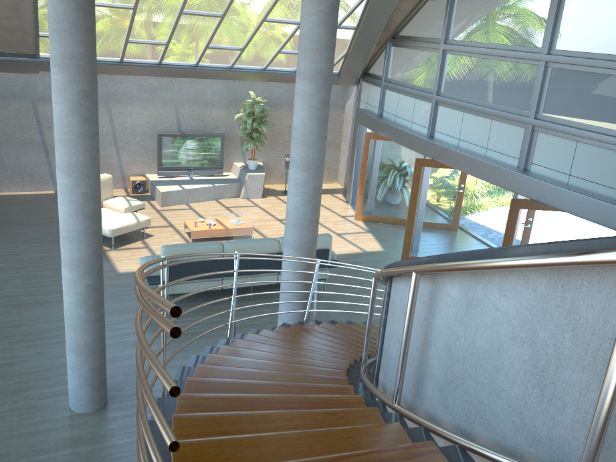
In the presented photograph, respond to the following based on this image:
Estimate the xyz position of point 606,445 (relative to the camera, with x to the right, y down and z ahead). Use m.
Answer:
(0.89, 0.64, 1.76)

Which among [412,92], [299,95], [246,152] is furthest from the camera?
[246,152]

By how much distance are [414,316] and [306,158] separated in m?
3.50

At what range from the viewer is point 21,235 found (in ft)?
35.2

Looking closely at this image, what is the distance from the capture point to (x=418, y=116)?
1135 cm

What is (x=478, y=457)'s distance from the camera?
2348mm

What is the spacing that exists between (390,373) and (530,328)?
153cm

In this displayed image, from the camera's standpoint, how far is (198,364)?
376 cm

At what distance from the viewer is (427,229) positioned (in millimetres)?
10800

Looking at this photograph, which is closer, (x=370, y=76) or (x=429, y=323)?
(x=429, y=323)

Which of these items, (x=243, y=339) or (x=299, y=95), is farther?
(x=299, y=95)

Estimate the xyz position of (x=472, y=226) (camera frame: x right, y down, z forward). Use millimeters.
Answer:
(2996, -85, 10779)

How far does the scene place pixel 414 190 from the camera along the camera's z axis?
10550 mm

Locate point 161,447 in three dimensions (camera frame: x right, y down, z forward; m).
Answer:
(-0.62, 0.91, 2.50)

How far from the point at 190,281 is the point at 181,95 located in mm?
6734

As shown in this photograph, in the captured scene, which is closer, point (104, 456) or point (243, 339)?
point (243, 339)

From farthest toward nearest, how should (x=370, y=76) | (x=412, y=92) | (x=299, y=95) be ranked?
(x=370, y=76)
(x=412, y=92)
(x=299, y=95)

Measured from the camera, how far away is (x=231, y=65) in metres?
12.7

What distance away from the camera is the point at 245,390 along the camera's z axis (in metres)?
3.33

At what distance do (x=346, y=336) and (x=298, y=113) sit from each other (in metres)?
2.40

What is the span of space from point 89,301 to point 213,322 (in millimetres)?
2634

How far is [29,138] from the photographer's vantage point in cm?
1288

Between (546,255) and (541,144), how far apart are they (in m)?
7.17
